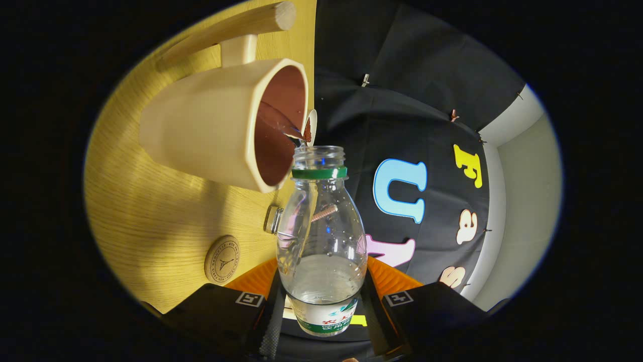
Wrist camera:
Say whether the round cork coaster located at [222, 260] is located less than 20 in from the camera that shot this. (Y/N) Y
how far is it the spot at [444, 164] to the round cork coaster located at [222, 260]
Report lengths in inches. 41.7 in
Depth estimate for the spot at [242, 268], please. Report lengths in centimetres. Approximately 29.2 cm.
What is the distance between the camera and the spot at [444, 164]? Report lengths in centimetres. Its depth is about 75.8 cm.
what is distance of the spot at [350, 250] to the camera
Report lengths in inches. 3.6 in from the camera.
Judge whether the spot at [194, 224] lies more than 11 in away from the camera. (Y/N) N
